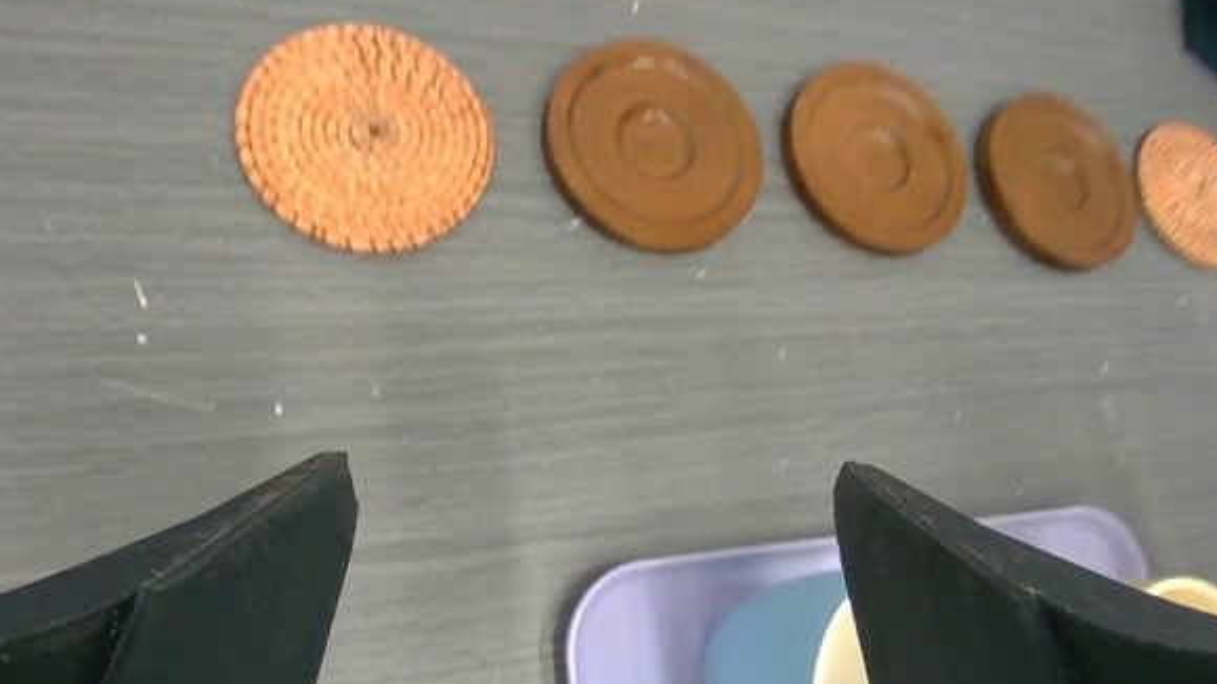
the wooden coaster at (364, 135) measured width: 4 in
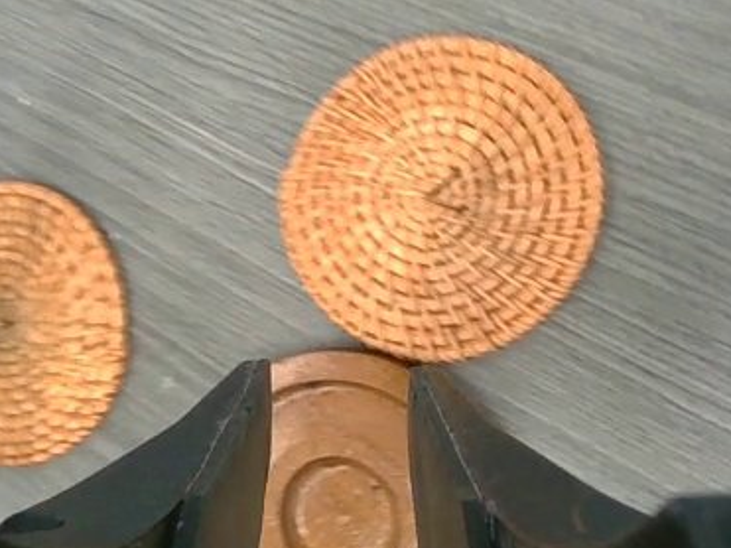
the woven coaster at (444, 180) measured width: 4 in
